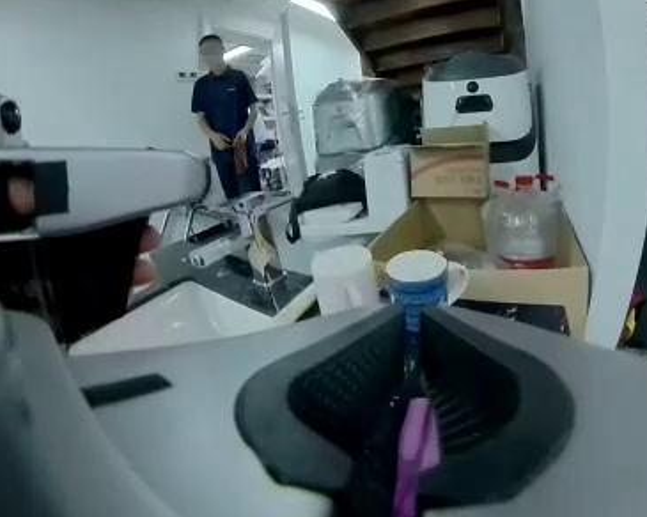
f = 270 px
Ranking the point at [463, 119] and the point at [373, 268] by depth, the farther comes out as the point at [463, 119].
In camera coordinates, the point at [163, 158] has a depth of 183cm.
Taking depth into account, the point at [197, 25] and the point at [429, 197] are 270cm apart.
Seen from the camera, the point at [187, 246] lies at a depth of 82cm.
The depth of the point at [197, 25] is 195cm.
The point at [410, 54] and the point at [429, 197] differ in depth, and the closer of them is the point at [429, 197].
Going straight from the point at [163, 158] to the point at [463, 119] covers 197cm.
